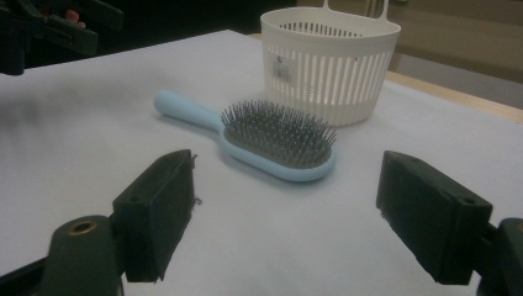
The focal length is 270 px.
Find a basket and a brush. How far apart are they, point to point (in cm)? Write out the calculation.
Basket: pixel (329, 46), depth ≈ 25.2 cm
Brush: pixel (273, 137), depth ≈ 24.0 cm
Difference in the image plane ≈ 10.2 cm
Depth difference = 25.2 - 24.0 = 1.2 cm
Distance = √(difference in the image plane² + depth difference²) = √(10.2² + 1.2²) = 10.3 cm
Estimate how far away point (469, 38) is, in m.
1.388
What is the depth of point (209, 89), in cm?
40.4
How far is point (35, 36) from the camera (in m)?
0.247
